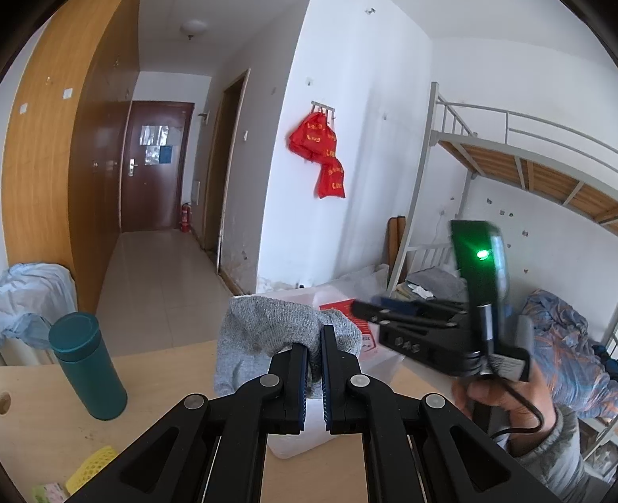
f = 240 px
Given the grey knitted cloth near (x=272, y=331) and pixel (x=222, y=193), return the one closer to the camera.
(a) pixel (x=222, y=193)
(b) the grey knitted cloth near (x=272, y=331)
b
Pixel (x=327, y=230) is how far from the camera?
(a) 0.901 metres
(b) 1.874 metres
b
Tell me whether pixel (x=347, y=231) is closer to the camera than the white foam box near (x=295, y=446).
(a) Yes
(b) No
b
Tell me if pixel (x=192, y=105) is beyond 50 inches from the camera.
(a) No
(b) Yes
b
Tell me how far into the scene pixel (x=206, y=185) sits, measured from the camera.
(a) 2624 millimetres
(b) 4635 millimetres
a
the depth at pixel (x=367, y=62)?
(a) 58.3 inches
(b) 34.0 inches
a
